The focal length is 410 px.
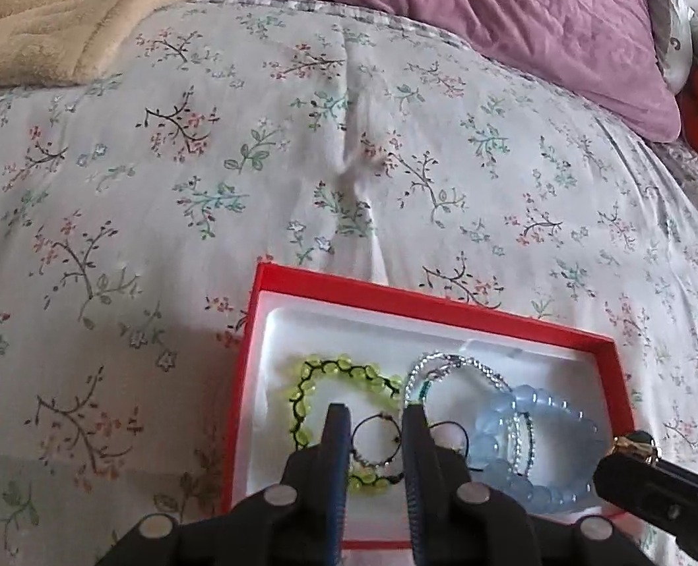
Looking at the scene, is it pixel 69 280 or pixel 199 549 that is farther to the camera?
pixel 69 280

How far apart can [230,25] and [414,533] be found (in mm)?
364

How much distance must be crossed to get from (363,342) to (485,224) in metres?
0.163

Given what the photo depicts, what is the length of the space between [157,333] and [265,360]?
0.211 feet

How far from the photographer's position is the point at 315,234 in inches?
8.80

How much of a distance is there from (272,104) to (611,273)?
0.951 ft

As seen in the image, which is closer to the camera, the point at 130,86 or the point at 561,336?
the point at 561,336

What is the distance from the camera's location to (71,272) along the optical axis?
17.1 cm

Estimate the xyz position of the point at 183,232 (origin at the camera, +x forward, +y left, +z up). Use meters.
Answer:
(0.199, 0.086, 0.027)

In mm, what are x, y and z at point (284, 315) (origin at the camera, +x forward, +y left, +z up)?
(149, 24, -12)

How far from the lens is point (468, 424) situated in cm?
14.7

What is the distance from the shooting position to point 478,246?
25.8cm

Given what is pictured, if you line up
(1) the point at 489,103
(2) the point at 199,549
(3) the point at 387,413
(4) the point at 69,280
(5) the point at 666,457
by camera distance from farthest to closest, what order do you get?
(1) the point at 489,103 > (5) the point at 666,457 > (4) the point at 69,280 > (3) the point at 387,413 > (2) the point at 199,549

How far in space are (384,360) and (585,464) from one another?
0.109m

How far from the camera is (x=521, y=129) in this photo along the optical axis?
0.315m

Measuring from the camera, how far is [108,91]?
0.229 m

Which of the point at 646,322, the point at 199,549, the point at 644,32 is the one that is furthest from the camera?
the point at 644,32

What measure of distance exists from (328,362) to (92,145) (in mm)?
225

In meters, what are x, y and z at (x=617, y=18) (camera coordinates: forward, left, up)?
(0.467, -0.441, 0.468)

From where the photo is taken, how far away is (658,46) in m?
0.513

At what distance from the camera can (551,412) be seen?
0.162m

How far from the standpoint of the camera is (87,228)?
18.6cm

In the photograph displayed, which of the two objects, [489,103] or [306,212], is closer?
[306,212]
